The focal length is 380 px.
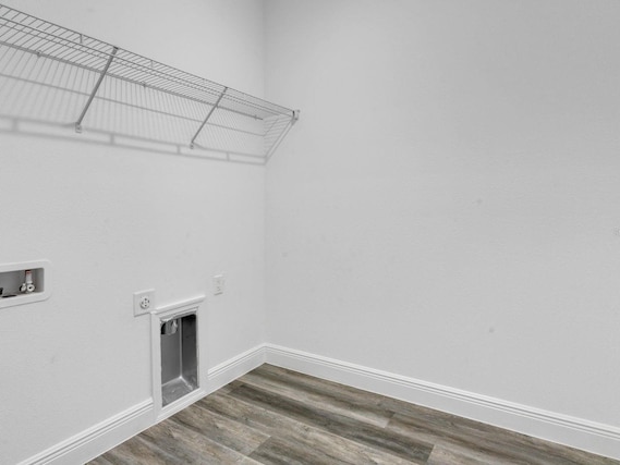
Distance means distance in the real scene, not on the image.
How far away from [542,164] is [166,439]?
2.22 m

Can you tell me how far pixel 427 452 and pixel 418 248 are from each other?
996mm

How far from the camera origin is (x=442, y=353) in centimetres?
207

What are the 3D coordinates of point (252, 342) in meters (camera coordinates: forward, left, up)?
(2.60, 0.40, -0.76)

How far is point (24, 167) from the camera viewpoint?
141 centimetres

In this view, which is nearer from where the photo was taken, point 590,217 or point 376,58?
point 590,217

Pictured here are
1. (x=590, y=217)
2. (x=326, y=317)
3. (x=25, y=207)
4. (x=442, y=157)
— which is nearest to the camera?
(x=25, y=207)

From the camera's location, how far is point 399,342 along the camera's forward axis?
2.20 metres

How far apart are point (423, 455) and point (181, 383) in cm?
135

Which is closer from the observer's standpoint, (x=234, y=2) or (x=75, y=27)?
(x=75, y=27)

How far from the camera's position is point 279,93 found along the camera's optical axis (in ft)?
8.43

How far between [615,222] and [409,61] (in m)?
1.28

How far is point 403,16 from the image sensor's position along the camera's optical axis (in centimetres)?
211

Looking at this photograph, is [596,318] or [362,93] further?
[362,93]

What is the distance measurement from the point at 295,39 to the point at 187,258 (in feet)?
5.19

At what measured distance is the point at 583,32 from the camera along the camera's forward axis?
169cm

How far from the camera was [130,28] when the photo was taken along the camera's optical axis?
1763mm

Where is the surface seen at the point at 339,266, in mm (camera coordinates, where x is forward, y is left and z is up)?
(2383, -185, -213)

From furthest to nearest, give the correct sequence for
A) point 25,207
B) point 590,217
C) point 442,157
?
point 442,157
point 590,217
point 25,207

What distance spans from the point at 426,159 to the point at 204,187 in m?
1.27

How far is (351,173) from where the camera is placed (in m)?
2.31

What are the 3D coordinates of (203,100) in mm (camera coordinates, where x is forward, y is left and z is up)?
(2128, 605, 746)

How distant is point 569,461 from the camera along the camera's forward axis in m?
1.67
